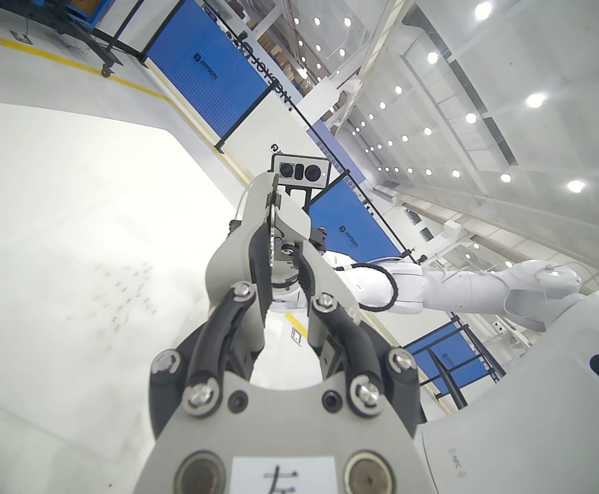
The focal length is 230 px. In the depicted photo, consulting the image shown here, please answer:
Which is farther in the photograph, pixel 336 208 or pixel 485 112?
pixel 485 112

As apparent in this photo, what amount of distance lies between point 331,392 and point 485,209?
7.73 metres

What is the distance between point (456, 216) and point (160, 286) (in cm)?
746.5

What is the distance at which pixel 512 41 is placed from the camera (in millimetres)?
2831

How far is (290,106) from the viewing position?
3.10 m

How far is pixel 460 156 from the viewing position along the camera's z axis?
5.34 meters

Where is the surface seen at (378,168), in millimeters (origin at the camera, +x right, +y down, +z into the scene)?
(2847, -2571, 7273)

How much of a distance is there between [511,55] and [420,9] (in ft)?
5.97

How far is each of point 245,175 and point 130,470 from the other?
3.35 m

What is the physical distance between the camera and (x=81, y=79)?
1.51 metres

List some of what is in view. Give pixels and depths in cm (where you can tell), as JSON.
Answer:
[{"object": "thin toothed metal strip", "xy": [273, 237]}, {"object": "table", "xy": [70, 211], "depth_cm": 27.4}]

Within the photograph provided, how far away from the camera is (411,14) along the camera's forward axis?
3875 millimetres

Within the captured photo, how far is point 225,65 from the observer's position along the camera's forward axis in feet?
8.78

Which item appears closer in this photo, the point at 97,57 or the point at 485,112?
the point at 97,57

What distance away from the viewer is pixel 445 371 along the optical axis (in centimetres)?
169.6

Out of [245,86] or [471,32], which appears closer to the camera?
[245,86]

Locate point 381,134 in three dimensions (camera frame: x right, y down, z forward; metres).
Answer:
(2.822, -3.543, 6.935)

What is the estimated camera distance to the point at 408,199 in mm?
6571
